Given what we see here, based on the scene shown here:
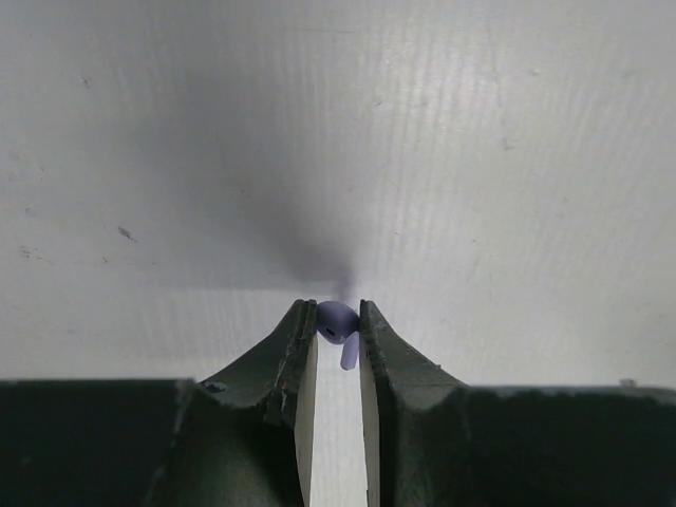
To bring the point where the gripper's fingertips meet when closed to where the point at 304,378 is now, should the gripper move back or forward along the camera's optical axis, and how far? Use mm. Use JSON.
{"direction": "back", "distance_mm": 47}

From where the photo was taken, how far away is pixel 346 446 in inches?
8.19

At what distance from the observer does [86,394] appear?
33 millimetres

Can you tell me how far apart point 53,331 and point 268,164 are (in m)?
0.106

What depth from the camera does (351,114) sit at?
13.0cm

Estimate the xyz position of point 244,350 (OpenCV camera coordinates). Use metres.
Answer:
(-0.039, 0.038, 0.171)

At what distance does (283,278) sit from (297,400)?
0.073 m

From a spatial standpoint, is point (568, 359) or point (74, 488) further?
point (568, 359)

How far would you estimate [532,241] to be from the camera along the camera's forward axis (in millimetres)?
160

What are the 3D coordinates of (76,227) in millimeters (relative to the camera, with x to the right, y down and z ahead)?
(-88, -10, 138)

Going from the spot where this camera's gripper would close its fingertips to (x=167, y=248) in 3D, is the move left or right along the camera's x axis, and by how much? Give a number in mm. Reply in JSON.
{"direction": "left", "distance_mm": 60}

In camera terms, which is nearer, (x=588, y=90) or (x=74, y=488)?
(x=74, y=488)

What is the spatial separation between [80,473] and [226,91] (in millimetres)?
114

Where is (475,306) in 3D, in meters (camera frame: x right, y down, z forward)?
(0.057, 0.021, 0.173)

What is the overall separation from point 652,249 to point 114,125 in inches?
8.05

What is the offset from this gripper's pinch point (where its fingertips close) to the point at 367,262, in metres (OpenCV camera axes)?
(0.011, -0.016, 0.007)

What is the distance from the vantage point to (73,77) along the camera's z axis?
11.6 centimetres

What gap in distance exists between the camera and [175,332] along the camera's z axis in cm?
16.3

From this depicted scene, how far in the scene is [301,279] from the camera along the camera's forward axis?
15.7 cm

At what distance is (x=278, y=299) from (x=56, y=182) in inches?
3.27

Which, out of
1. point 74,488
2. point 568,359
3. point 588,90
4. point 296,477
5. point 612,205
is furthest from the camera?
point 568,359

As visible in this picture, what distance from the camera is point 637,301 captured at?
181 mm

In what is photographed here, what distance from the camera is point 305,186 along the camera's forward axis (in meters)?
0.139

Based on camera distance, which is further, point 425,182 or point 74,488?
point 425,182

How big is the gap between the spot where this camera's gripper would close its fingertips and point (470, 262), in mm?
55

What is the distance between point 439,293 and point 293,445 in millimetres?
102

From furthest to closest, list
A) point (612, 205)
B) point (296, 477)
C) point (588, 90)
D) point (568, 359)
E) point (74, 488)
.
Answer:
point (568, 359)
point (612, 205)
point (588, 90)
point (296, 477)
point (74, 488)
